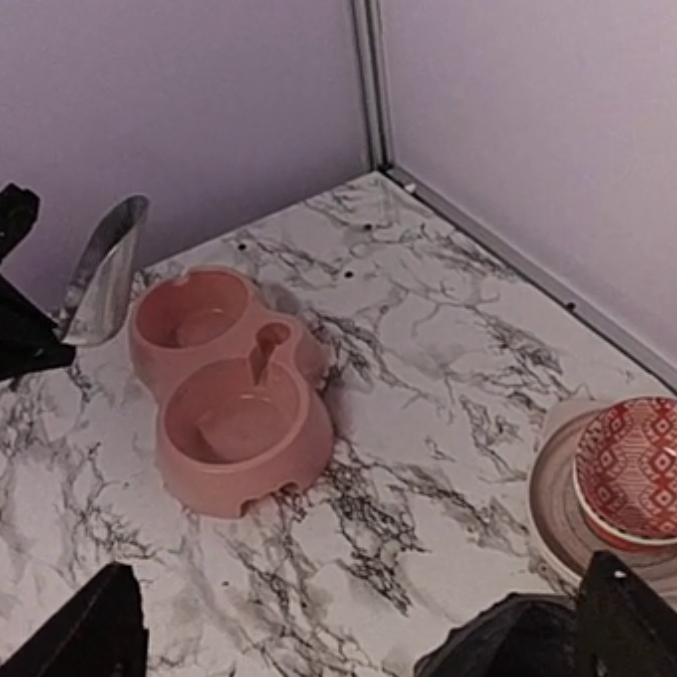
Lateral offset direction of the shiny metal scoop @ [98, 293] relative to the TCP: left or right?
left
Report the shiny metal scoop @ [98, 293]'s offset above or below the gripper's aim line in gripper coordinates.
Down 112 millimetres
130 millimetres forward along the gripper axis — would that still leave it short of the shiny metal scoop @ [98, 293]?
Yes
